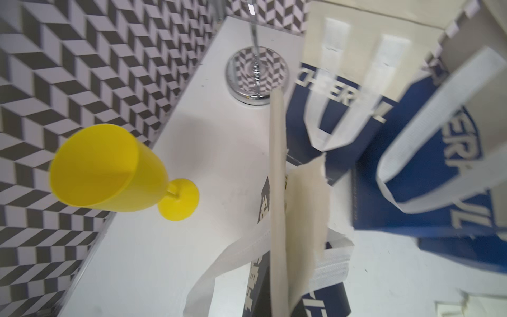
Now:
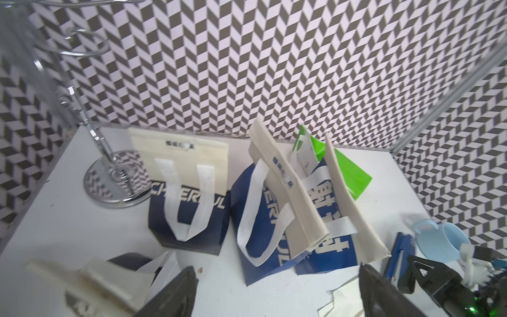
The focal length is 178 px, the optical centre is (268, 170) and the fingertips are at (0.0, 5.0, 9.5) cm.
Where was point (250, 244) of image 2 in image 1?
[392, 184]
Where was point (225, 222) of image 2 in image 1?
[368, 144]
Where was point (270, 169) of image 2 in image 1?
[503, 68]
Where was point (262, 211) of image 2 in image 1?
[428, 145]
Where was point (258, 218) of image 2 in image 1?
[418, 153]
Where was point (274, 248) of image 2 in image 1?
[448, 200]
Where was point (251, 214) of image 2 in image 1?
[410, 145]
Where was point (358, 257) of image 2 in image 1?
out of view
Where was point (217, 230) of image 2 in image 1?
[355, 152]
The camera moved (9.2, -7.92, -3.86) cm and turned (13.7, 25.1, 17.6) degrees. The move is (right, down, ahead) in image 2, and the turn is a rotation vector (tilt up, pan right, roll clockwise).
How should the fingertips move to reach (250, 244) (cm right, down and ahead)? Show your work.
Same point in image 1: (392, 184)
Lens distortion: small
Without the rotation = (392, 184) rotated by (-13.7, -25.1, -17.6) degrees = (306, 200)
Shift in x = 306 - 250 = 56 px
Pixels from centre = 306 - 268 = 38 px
Depth = (focal length * move right - pixels from centre * move ahead) / shift = (178 * 9.2 - 38 * (-3.86)) / 56 = (1637.6 - (-146.68)) / 56 = 1784.28 / 56 = 31.9 cm
Right of the camera ≈ -3.3 cm
Down from the camera ≈ 12.6 cm
Offset = (right, down, depth) - fingertips = (-3.3, 12.6, 31.9) - (0.0, 5.0, 9.5) = (-3.3, 7.6, 22.4) cm
Between the fingers? no
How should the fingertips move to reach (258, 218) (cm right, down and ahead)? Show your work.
Same point in image 1: (418, 153)
Lens distortion: small
Without the rotation = (418, 153) rotated by (-13.7, -25.1, -17.6) degrees = (312, 170)
Shift in x = 312 - 258 = 54 px
Pixels from centre = 312 - 268 = 44 px
Depth = (focal length * move right - pixels from centre * move ahead) / shift = (178 * 9.2 - 44 * (-3.86)) / 54 = (1637.6 - (-169.84)) / 54 = 1807.44 / 54 = 33.5 cm
Right of the camera ≈ -2.0 cm
Down from the camera ≈ 8.6 cm
Offset = (right, down, depth) - fingertips = (-2.0, 8.6, 33.5) - (0.0, 5.0, 9.5) = (-2.0, 3.6, 24.0) cm
Between the fingers? no
